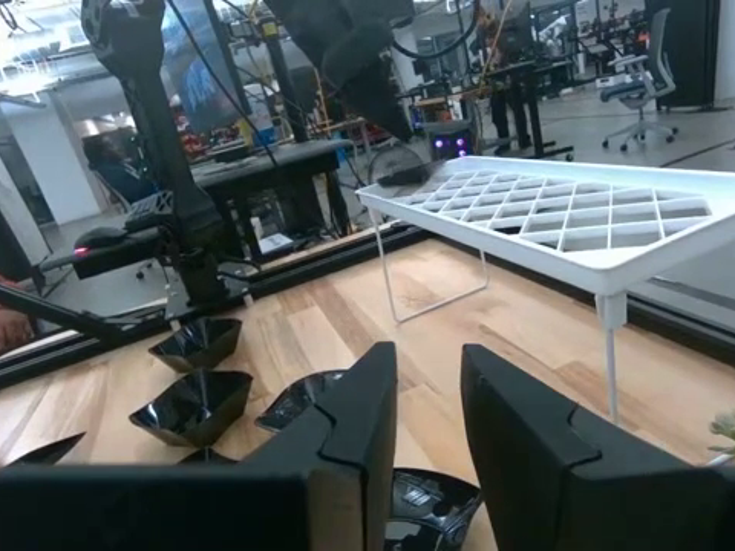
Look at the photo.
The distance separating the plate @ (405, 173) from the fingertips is 41.5 centimetres.
